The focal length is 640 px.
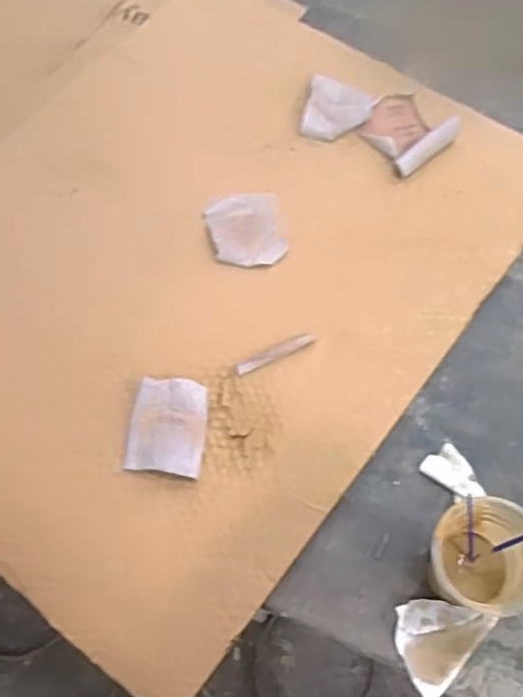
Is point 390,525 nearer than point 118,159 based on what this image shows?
Yes

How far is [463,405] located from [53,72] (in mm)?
831

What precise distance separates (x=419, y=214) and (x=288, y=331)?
26.9 centimetres

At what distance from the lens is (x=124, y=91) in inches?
41.83

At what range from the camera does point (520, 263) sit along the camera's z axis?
928 millimetres

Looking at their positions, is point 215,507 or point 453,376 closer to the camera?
point 215,507

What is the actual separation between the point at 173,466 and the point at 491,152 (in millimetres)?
655

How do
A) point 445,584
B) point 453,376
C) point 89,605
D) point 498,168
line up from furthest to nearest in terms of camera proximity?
point 498,168
point 453,376
point 89,605
point 445,584

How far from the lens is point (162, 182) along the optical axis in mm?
985

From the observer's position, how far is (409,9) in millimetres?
2155

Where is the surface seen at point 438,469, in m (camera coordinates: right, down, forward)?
(0.219, 0.150, 0.782)

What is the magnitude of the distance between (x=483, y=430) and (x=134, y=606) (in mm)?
473

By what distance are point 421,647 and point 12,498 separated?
50.5cm

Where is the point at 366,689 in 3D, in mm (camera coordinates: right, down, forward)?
(207, 675, 1219)

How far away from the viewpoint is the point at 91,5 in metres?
1.151

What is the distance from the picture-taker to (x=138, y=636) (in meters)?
0.695

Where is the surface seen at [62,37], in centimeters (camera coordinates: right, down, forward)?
(-33.0, -51.3, 112.2)

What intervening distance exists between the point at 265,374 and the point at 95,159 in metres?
0.441

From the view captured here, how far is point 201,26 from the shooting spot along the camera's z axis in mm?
1104

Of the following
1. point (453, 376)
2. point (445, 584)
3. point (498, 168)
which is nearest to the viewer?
point (445, 584)

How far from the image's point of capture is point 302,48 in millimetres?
1065

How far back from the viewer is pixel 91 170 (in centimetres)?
99.9

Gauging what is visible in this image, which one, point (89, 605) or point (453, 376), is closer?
point (89, 605)
